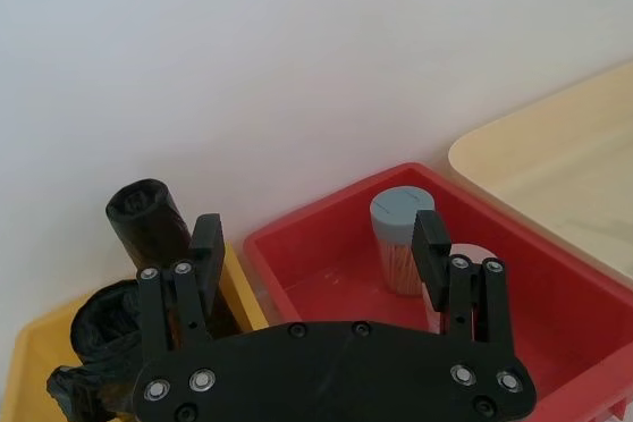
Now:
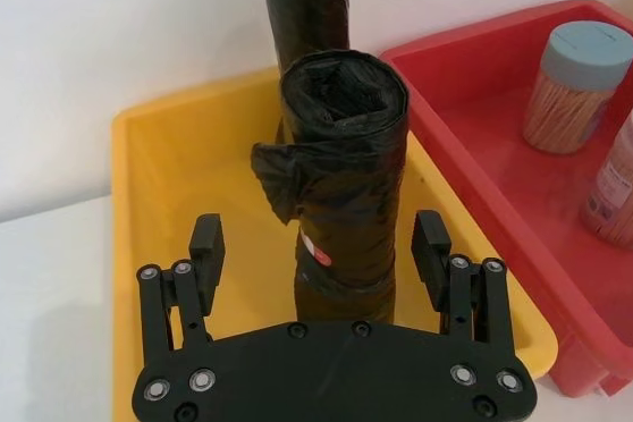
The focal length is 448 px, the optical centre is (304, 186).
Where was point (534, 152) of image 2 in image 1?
[396, 297]
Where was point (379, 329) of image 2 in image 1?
on the gripper
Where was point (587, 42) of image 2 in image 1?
[397, 206]
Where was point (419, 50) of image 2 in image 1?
[277, 229]
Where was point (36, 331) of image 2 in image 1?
out of view
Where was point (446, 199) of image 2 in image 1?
hidden
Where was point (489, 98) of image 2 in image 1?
[359, 252]
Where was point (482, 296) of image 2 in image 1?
on the gripper
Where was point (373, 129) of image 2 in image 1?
[123, 350]
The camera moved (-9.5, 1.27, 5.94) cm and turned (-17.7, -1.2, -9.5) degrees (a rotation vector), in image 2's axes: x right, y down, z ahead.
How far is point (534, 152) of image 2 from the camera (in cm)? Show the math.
In image 1: (396, 297)
Lens distortion: small
Corrected for the turn = (396, 297) rotated by (17.7, 1.2, 9.5) degrees = (395, 171)
Shift in x = 395 − 534 = -139 px
Pixels from centre = 395 − 304 = 91 px
Depth = (focal length × move right − pixels from centre × move ahead) / shift = (448 × (-9.5) − 91 × 5.94) / (-139) = (-4256 − 540.54) / (-139) = -4796.54 / (-139) = 34.5 cm
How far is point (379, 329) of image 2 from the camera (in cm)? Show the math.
In image 1: it moves with the camera, so can't triangulate
Depth by eye ≈ 11.7 cm
